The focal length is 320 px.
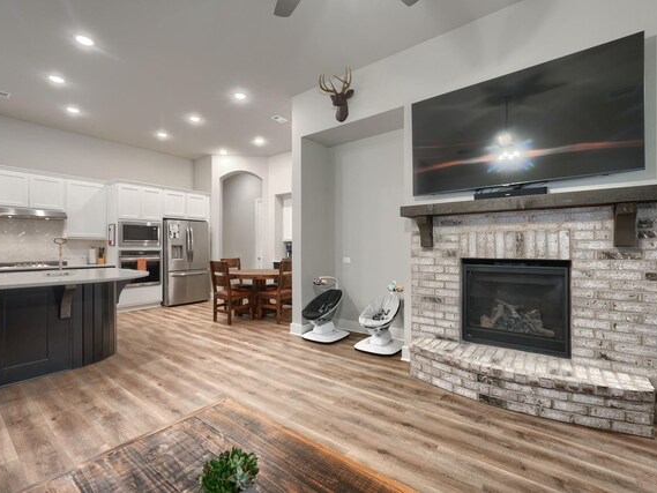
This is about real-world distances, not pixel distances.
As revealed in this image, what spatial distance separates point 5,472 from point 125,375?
128 cm

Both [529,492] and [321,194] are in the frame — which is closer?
[529,492]

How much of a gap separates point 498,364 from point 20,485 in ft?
9.92

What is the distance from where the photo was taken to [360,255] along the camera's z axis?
4401 mm

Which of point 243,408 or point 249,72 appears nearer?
point 243,408

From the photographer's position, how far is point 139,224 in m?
5.85

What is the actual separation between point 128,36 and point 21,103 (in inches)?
112

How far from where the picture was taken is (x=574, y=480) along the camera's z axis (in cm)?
164

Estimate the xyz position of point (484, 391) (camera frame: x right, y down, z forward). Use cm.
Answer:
(118, 110, 242)

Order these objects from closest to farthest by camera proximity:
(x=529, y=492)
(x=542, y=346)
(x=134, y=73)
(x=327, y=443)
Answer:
(x=529, y=492) < (x=327, y=443) < (x=542, y=346) < (x=134, y=73)

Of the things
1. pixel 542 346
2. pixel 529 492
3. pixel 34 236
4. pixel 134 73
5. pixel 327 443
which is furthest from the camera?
pixel 34 236

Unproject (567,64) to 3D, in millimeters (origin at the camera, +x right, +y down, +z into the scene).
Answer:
(1830, -1400, 2469)

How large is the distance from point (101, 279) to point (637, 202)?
4.23m

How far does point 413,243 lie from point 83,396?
321 cm

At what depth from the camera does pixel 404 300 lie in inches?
141

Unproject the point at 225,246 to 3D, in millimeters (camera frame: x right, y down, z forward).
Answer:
(-2588, 0, 7892)

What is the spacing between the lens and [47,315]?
293 centimetres

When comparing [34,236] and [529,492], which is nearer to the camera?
[529,492]

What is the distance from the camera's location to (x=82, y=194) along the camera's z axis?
18.0ft

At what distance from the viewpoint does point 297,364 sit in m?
3.22

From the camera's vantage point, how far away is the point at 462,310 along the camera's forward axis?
3.04 metres

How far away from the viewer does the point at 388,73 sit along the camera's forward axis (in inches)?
137

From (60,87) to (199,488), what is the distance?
17.1 ft
